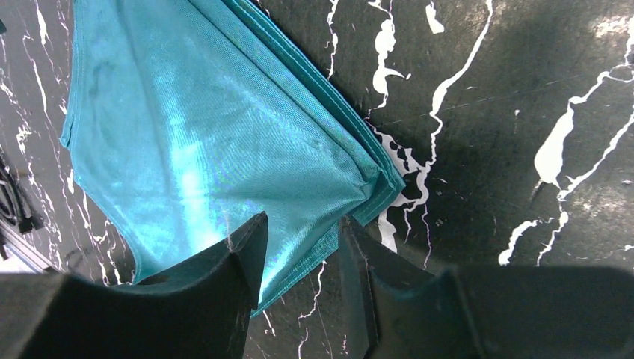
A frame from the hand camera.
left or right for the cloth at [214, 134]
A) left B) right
A) left
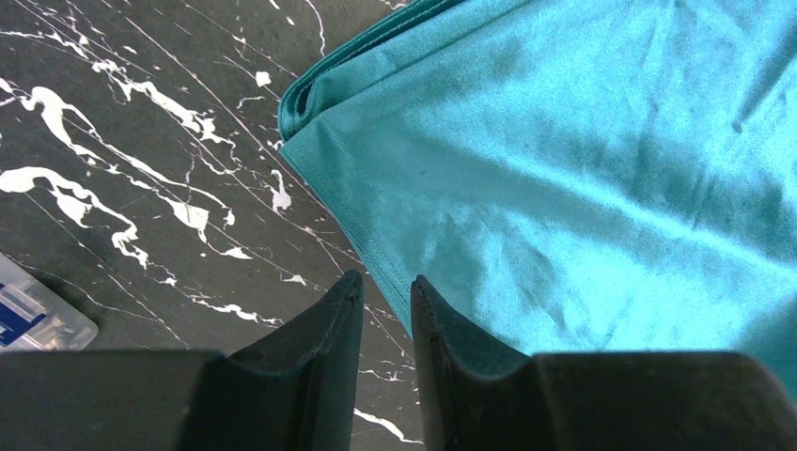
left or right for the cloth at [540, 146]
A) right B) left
A) right
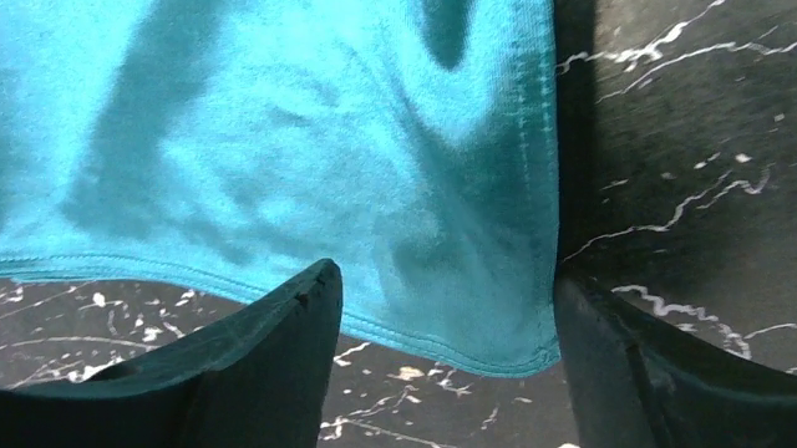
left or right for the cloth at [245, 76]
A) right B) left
B) left
